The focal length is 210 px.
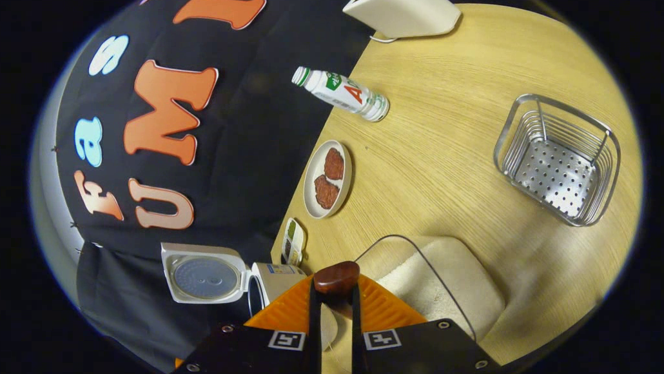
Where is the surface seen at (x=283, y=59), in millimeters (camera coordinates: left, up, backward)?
(145, 431, -494)

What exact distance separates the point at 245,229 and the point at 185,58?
2.510 feet

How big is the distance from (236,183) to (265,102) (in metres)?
0.332

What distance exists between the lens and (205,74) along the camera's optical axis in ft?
1.429

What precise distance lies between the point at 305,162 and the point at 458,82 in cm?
60.2

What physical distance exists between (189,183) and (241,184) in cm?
20.0

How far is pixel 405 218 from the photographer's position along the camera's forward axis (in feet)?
0.969

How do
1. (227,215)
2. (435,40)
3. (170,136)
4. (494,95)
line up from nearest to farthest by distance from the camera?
(494,95) → (435,40) → (170,136) → (227,215)

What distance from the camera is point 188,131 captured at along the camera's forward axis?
51.6cm

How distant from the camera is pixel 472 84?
0.680ft

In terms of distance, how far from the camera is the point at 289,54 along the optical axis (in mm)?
488

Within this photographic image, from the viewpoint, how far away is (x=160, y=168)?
0.535 m

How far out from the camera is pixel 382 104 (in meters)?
0.356

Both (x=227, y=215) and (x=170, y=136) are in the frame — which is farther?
(x=227, y=215)

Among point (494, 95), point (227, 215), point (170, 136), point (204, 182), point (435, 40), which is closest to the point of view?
point (494, 95)

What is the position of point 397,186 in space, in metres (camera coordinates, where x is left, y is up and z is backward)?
(-0.107, 0.000, -0.325)

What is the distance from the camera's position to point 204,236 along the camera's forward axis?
0.702 m

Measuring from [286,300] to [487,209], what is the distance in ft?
0.733

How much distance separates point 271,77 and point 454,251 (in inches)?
25.36

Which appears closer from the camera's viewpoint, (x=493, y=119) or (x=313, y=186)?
(x=493, y=119)

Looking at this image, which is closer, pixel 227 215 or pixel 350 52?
pixel 350 52

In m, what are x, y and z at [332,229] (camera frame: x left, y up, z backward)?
(-0.002, -0.113, -0.475)

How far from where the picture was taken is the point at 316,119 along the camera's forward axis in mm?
662
